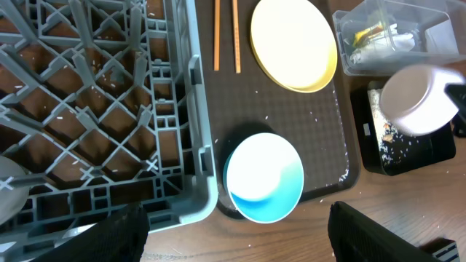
Question: The yellow plate seen at x=293, y=44 is the goal: which vertical direction on screen gets the bowl seen at x=263, y=169 there?
Answer: up

Question: Direction to move the bowl seen at x=263, y=169 so it's aligned with the gripper (right/left, image frame)?
Answer: left

Question: If the goal is clearance from the yellow plate seen at x=293, y=44, is the correct sideways move for the gripper right or left?
Answer: left

